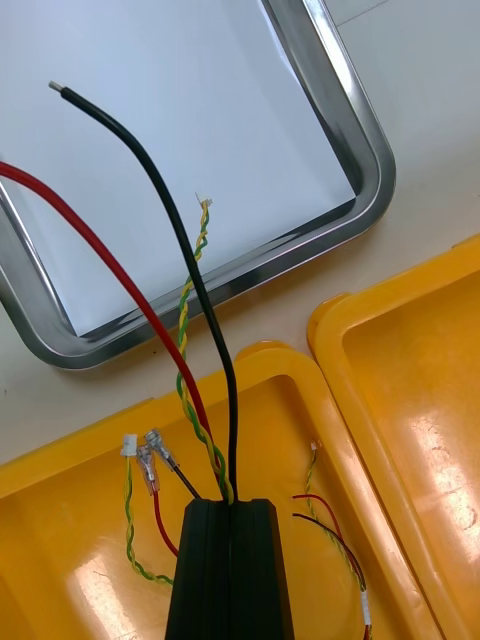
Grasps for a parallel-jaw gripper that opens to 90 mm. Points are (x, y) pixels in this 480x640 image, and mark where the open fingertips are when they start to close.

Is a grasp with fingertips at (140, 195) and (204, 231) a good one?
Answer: No

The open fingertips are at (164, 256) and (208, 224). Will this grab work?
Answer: Yes

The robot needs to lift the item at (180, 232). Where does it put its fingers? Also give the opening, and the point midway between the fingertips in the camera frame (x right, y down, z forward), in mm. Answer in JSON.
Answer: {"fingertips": [[151, 228], [196, 199]], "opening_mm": 28, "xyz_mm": [-30, -55, 205]}

